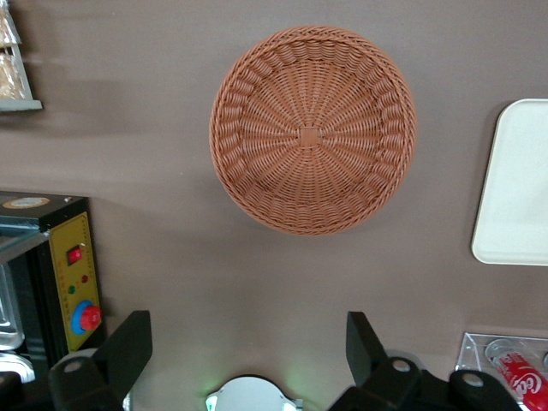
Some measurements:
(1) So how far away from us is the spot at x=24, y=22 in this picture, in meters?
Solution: It's roughly 0.50 m from the lens.
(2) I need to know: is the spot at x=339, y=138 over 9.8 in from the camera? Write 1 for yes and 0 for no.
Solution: 1
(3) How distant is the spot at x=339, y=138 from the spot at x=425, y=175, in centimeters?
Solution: Around 15 cm.
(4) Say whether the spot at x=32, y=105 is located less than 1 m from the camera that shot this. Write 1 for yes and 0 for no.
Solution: 1
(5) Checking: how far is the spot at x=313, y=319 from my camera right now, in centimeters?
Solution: Its depth is about 63 cm.
